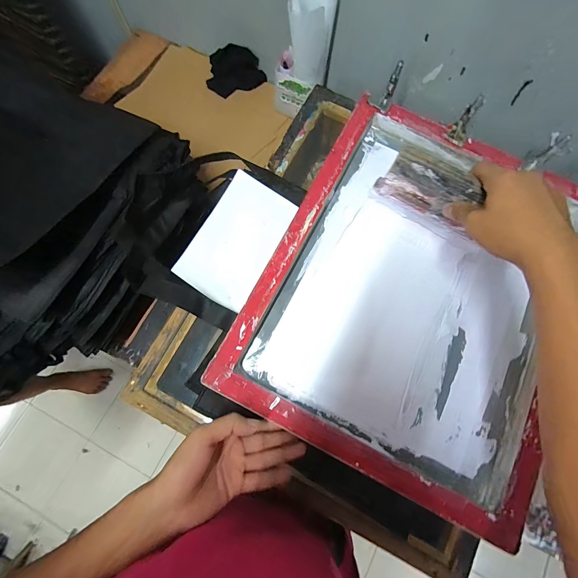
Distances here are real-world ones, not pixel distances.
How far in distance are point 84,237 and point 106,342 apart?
0.186 m

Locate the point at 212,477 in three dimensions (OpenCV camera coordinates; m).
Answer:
(-0.081, 0.199, 0.319)

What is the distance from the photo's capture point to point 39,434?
127.5 centimetres

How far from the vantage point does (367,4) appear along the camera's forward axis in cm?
58.5

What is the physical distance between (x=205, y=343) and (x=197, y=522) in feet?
0.658

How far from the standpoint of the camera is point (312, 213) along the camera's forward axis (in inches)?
17.20

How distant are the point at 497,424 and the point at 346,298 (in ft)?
0.837

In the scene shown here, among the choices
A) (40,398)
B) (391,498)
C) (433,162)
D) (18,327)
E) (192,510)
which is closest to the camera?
(192,510)

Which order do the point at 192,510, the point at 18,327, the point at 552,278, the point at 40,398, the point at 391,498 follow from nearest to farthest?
the point at 552,278 < the point at 192,510 < the point at 391,498 < the point at 18,327 < the point at 40,398

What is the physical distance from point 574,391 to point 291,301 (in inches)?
11.89

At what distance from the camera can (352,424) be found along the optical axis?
0.395m

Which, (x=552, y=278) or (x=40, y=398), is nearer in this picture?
(x=552, y=278)

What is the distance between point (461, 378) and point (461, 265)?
0.537ft

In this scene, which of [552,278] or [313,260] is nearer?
[552,278]

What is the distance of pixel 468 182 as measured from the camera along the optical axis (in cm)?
33.2

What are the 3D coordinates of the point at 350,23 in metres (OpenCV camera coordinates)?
(0.122, -0.528, 0.601)

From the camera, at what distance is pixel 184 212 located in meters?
0.528

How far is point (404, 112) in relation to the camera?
47.9 cm

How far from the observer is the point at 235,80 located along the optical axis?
70.3cm

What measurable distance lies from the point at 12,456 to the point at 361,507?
158.4 centimetres

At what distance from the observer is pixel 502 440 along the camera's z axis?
390 millimetres

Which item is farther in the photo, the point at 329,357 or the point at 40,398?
the point at 40,398

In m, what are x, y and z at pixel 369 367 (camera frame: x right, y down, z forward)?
(0.109, 0.107, 0.412)
